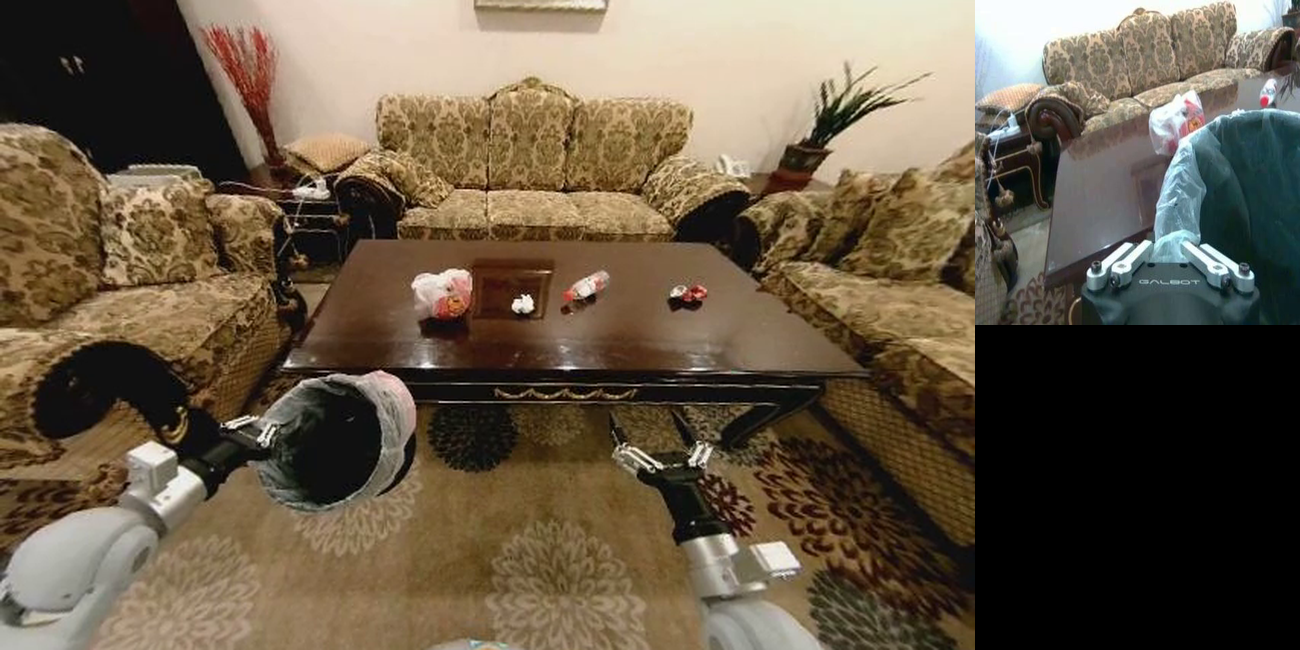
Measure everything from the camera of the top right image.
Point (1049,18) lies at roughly 2.31 m from the camera.
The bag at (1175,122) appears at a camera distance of 0.74 m.
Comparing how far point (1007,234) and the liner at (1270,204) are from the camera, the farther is point (1007,234).
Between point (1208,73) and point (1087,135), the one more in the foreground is point (1087,135).
